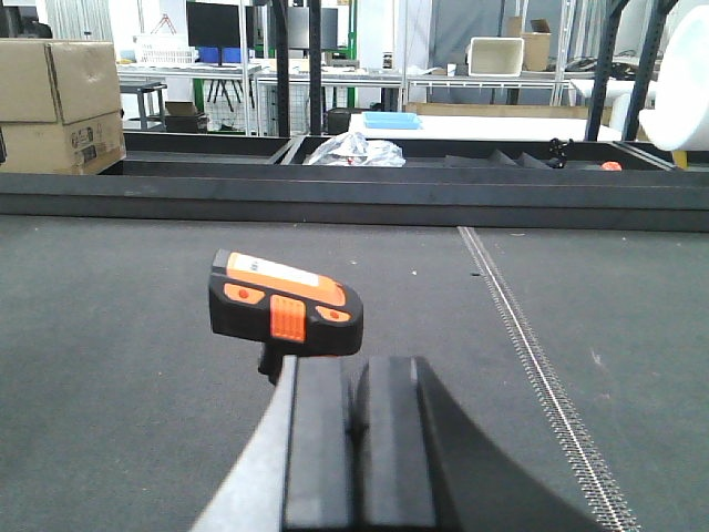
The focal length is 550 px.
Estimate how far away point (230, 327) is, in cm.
31.9
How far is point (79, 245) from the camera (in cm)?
86.8
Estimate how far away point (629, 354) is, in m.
0.599
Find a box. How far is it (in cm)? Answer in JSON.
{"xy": [60, 102], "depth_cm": 95.8}
